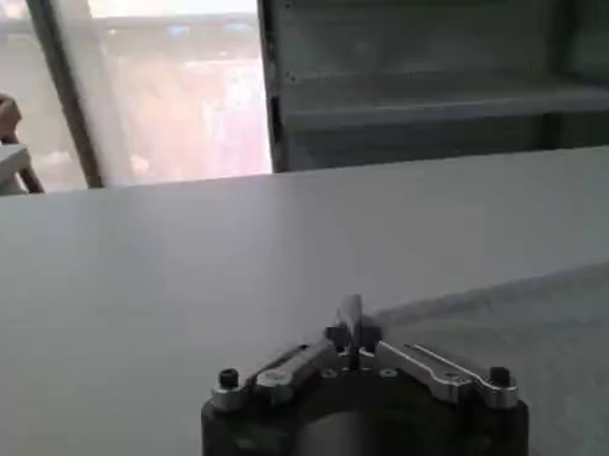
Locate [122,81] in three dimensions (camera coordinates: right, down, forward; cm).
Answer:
(-63.1, -51.0, 145.4)

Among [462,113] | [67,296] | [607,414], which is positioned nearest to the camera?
[607,414]

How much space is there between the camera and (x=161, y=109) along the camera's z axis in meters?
1.497

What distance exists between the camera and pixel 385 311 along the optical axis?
0.238 m

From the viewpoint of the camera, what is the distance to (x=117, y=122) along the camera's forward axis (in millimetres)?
1517

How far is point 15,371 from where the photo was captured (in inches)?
8.56

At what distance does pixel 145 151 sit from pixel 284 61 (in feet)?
2.162

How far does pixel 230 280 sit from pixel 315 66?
1128 millimetres

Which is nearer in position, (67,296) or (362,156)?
(67,296)

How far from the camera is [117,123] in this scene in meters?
1.520

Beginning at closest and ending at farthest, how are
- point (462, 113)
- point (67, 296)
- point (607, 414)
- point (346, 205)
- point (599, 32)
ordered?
point (607, 414) → point (67, 296) → point (346, 205) → point (462, 113) → point (599, 32)

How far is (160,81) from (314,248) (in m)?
1.360

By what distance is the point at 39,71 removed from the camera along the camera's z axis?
1452 mm

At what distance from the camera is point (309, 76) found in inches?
50.37

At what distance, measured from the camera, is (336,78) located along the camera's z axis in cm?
127.2

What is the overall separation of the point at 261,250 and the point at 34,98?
5.164 feet

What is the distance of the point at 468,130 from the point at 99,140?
4.340 feet

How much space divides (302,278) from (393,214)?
115 mm

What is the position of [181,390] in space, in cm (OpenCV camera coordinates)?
(-5.9, 7.8, 19.8)

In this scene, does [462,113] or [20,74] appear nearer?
[462,113]

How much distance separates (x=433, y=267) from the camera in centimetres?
27.6

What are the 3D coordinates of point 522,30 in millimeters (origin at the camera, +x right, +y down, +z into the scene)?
(695, -630, 1266)
